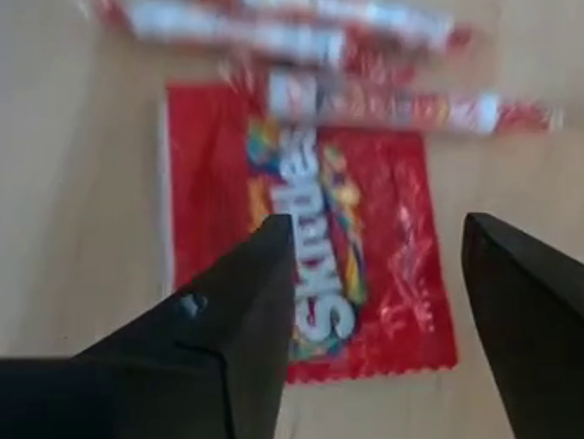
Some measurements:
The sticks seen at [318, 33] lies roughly 75 mm from the fingertips.
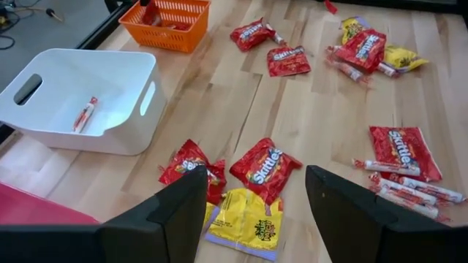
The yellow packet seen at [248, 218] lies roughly 187 mm from the fingertips.
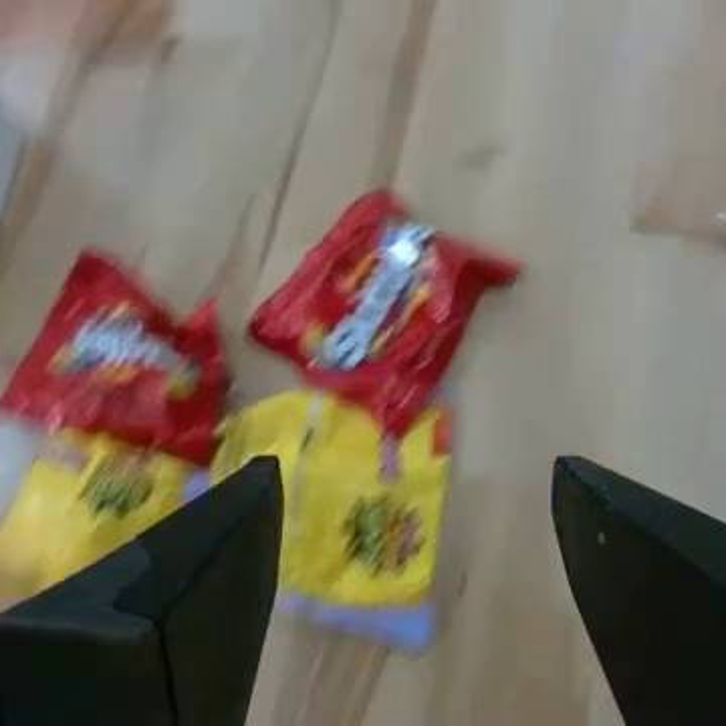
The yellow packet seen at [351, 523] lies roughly 96 mm from the fingertips.
